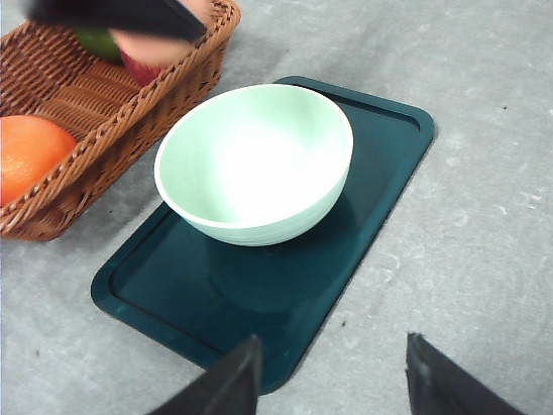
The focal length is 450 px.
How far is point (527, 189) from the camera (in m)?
0.342
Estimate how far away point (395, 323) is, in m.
0.293
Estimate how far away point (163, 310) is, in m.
0.310
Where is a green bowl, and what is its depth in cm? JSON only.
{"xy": [253, 162], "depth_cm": 35.5}
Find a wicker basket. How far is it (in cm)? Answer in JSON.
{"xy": [91, 97], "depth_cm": 44.7}
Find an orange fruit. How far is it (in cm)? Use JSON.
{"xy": [30, 151], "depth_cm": 32.5}
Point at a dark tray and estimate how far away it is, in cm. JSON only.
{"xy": [304, 293], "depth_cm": 30.7}
